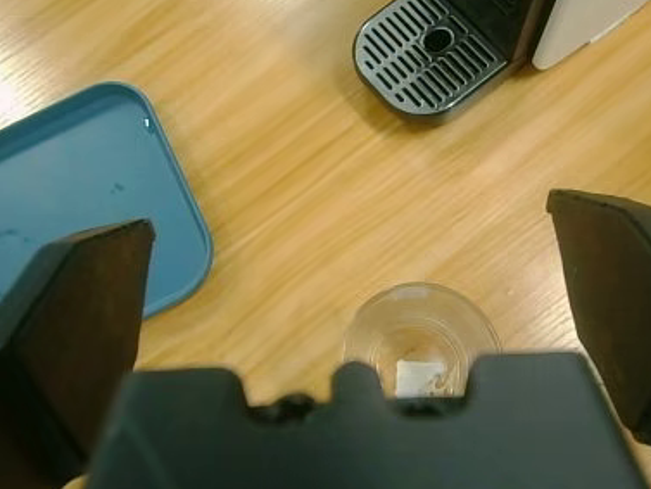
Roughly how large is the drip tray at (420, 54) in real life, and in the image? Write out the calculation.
Physical span ≈ 7.4 cm
Edge pixels: (384, 98), (463, 19)
Span in the image = sqrt((463 - 384)^2 + (98 - 19)^2) = 112 px
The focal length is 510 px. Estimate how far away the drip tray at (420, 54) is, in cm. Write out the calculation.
Distance from the camera = focal length * physical span / span in the image = 510 * 7.4 / 112 = 33.7 cm
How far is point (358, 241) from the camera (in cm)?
32.5
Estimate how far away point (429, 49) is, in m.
0.325
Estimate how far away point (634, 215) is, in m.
0.091
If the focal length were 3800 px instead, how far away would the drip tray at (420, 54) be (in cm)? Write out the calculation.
Distance from the camera = focal length * physical span / span in the image = 3800 * 7.4 / 112 = 251.1 cm
